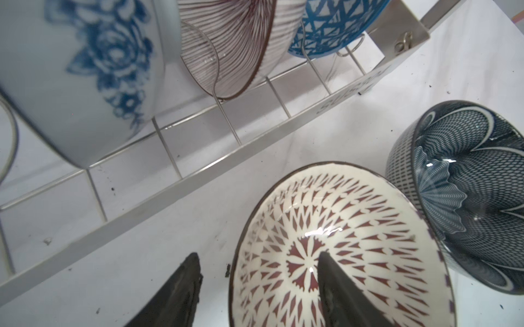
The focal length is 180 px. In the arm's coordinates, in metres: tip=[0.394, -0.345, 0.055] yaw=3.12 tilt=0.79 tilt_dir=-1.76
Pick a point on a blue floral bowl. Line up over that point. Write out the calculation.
Blue floral bowl: pixel (455, 160)
Where the gripper would land: (256, 262)
Offset right in the picture ≈ 0.177 m
Offset up in the picture ≈ 0.066 m
Picture right, in the arm's axes = (cos(yaw), sin(yaw)) = (cos(3.12), sin(3.12)) = (-1.000, 0.022)
Picture up, in the arm's axes = (-sin(yaw), cos(yaw)) = (-0.022, -1.000)
Move = offset right × picture right + offset up × picture up = 0.177 × (-1.000, 0.022) + 0.066 × (-0.022, -1.000) = (-0.178, -0.062) m
New position = tip + move = (0.394, -0.345) + (-0.178, -0.062) = (0.216, -0.407) m
Length of the move = √((-0.178)² + (-0.062)²) = 0.188 m
Lined up before the move (within 0.02 m)? 0.188 ≥ 0.02, so no
